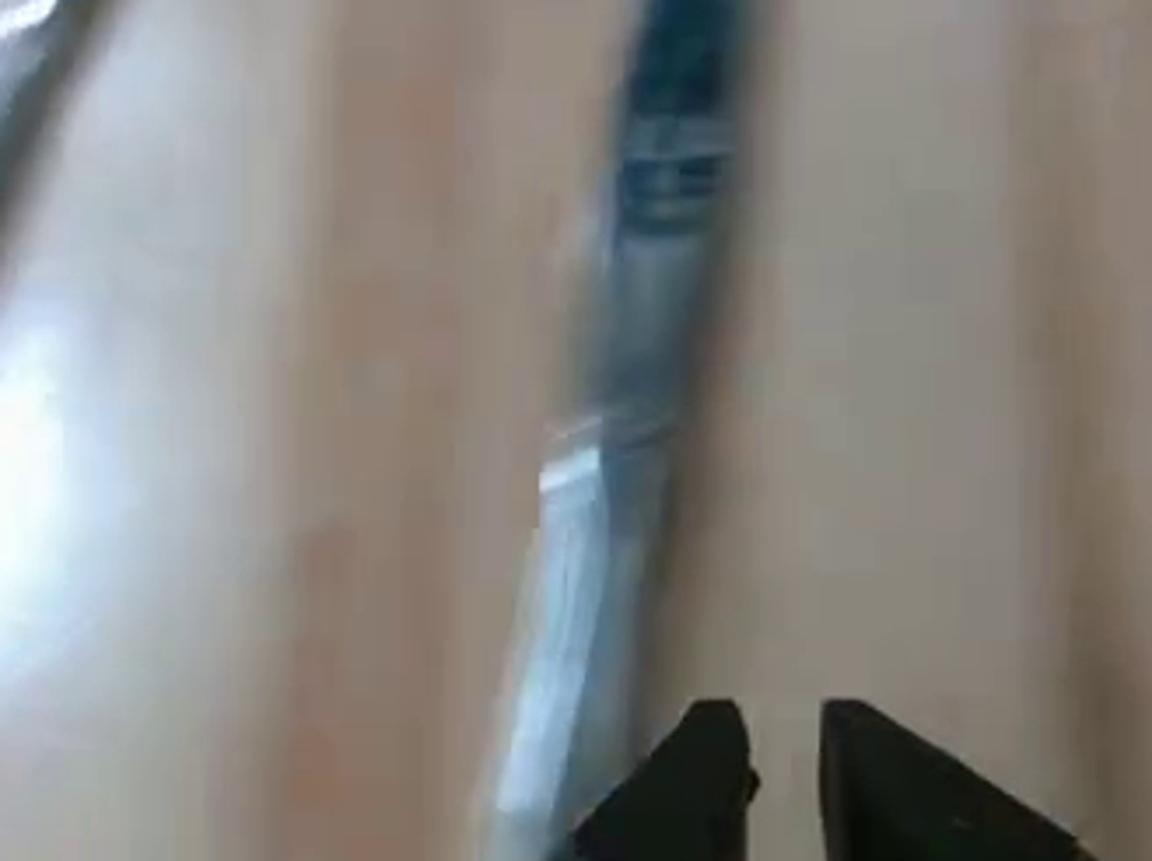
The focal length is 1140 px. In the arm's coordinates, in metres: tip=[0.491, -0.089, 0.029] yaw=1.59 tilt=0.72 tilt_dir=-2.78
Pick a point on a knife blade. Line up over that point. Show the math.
Knife blade: pixel (607, 470)
Going straight down, the gripper lands at: (844, 787)
Gap right in the picture ~ -0.029 m
Gap up in the picture ~ 0.044 m
Picture right, in the arm's axes = (cos(yaw), sin(yaw)) = (cos(1.59), sin(1.59)) = (-0.019, 1.000)
Picture up, in the arm's axes = (-sin(yaw), cos(yaw)) = (-1.000, -0.019)
Move = gap right * picture right + gap up * picture up = -0.029 * (-0.019, 1.000) + 0.044 * (-1.000, -0.019) = (-0.043, -0.030) m
Goal = tip + move = (0.491, -0.089) + (-0.043, -0.030) = (0.448, -0.119) m
Length of the move = sqrt((-0.043)**2 + (-0.030)**2) = 0.052 m
Lined up before the move (within 0.02 m)? 0.052 >= 0.02, so no
